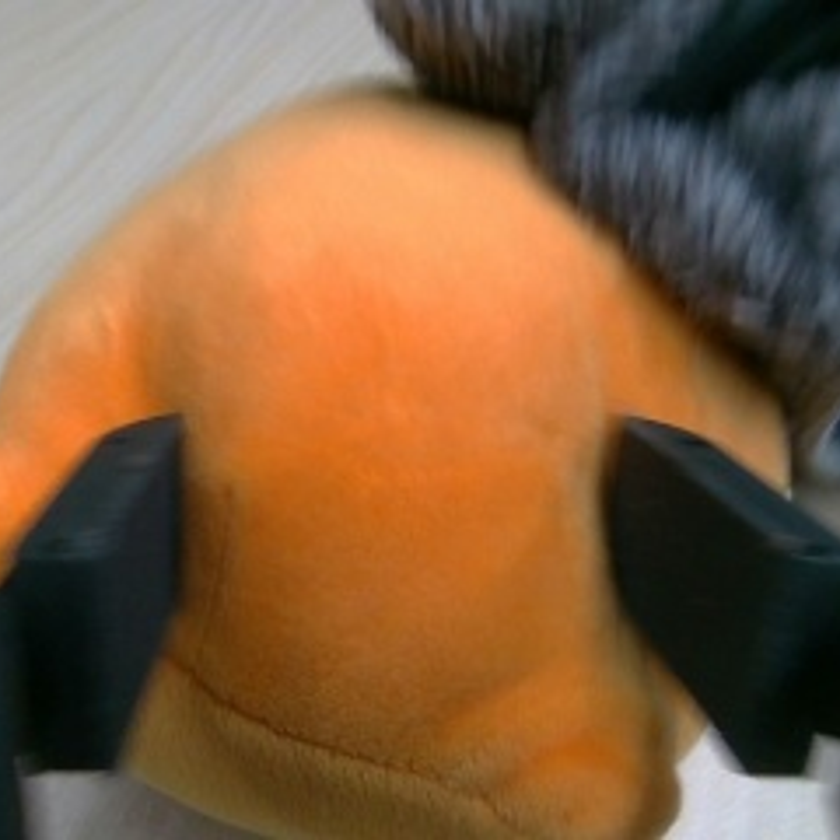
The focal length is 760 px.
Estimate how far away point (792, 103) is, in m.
0.114
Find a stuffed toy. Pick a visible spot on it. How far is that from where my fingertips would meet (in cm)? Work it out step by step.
Where the fingertips would meet: at (393, 471), depth ≈ 11.4 cm
Stuffed toy: at (386, 292), depth ≈ 8.7 cm
Forward = object depth − fingertip depth = 8.7 − 11.4 = -2.7 cm
Right of the fingertips ≈ -0.3 cm
Down from the fingertips ≈ -2.2 cm
Total distance = √(forward² + right² + down²) = √((-2.7)² + (-0.3)² + (-2.2)²) = 3.5 cm
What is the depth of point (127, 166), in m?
0.282
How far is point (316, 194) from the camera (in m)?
0.097
